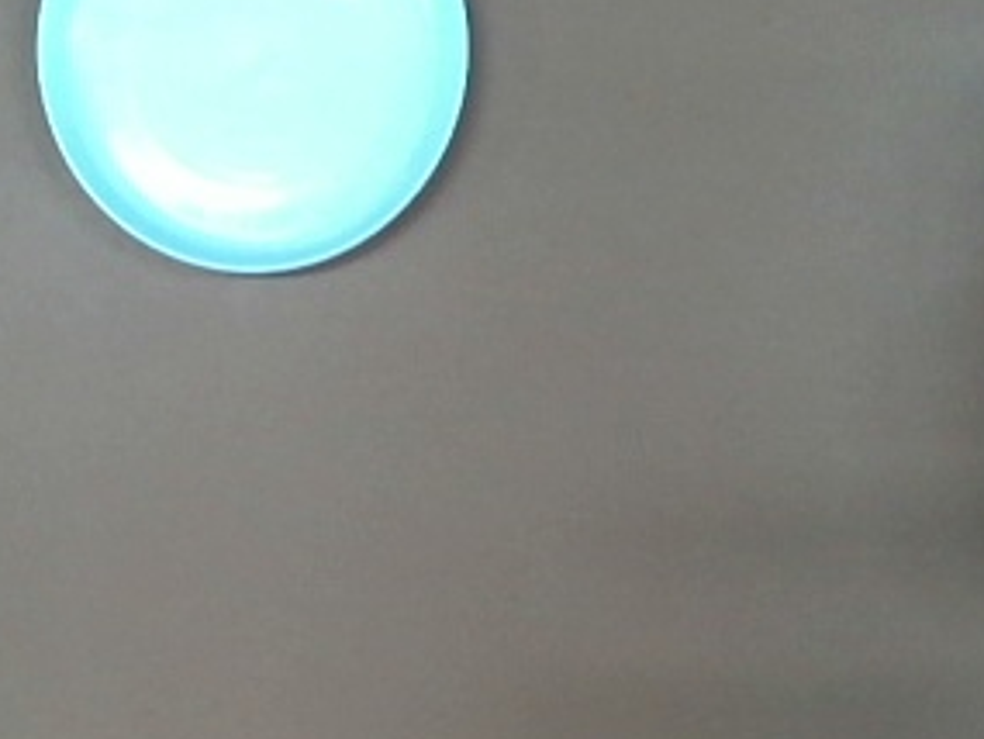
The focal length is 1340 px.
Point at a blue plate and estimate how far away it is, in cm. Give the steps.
Location: (250, 8)
Endpoints: (39, 48), (467, 48)
Size in the image = 467 - 39 = 428 px
Actual size ≈ 18.4 cm
Depth = focal length * actual size / size in the image = 1340 * 18.4 / 428 = 57.6 cm
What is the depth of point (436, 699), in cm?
62.4
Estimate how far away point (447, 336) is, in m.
0.600
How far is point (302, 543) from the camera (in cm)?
61.6
